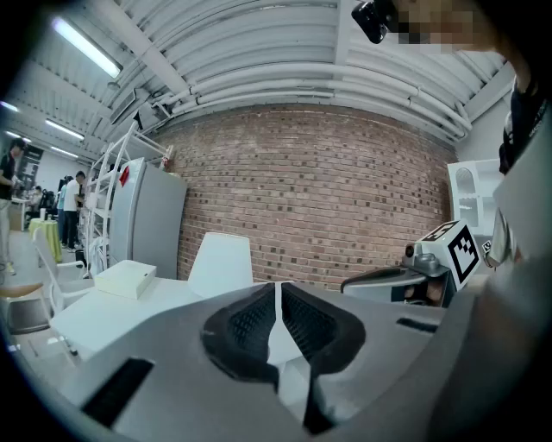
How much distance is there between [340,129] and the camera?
1.094m

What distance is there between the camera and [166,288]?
0.532m

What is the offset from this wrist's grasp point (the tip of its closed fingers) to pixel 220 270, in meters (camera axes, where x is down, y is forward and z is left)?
(0.098, 0.236, 0.175)

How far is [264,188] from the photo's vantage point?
3.777ft

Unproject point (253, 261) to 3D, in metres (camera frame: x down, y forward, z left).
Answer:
(0.372, 1.099, 0.215)

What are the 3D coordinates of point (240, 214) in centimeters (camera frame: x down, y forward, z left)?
(-3.9, 116.4, 34.2)

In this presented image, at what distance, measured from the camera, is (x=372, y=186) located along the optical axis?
0.991 m

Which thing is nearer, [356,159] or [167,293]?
[167,293]

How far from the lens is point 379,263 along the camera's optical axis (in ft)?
3.001

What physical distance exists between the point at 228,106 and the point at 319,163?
1467 mm

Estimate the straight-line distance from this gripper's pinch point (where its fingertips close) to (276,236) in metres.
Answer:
0.984

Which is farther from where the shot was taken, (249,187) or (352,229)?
(249,187)

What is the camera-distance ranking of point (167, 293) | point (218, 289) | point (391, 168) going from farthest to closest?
point (391, 168), point (167, 293), point (218, 289)

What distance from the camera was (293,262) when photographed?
3.417ft

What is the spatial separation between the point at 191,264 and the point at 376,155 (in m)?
2.193

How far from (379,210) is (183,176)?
2121mm

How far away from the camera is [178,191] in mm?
1116

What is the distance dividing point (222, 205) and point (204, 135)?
3.333 ft

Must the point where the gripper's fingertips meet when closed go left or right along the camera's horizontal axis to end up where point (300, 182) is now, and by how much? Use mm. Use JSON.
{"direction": "right", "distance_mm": 193}

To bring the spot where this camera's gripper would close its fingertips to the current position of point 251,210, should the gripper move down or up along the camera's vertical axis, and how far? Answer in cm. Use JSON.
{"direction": "up", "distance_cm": 13.1}

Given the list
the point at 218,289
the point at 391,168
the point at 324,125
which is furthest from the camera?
the point at 324,125

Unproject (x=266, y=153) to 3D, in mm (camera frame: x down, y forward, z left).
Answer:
(-640, 1187, 104)

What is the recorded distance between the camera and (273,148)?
3.878ft

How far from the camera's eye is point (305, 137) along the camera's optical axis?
3.746 ft

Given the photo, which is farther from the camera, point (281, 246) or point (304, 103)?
point (304, 103)

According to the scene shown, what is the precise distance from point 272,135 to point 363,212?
1150 millimetres

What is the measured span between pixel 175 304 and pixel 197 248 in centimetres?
85.0
